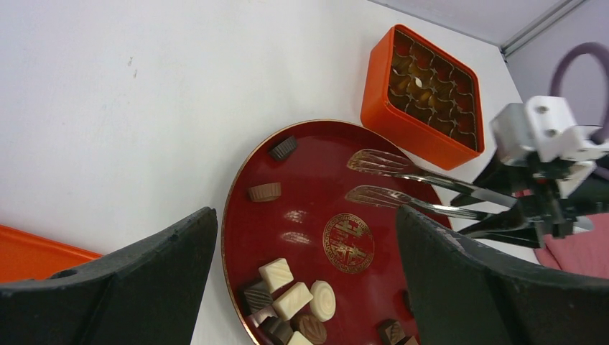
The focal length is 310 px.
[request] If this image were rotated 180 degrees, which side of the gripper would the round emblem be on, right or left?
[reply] left
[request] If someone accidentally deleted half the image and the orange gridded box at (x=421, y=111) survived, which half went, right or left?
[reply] left
